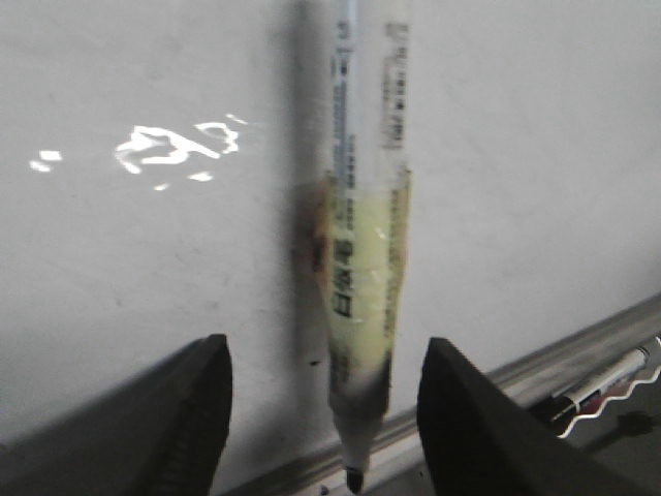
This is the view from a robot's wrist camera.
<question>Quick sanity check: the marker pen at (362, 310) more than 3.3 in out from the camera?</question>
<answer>yep</answer>
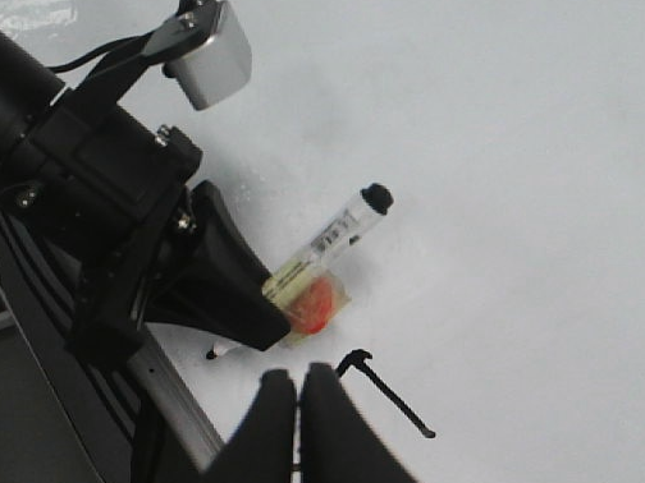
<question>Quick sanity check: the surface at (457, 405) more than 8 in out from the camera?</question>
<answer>yep</answer>
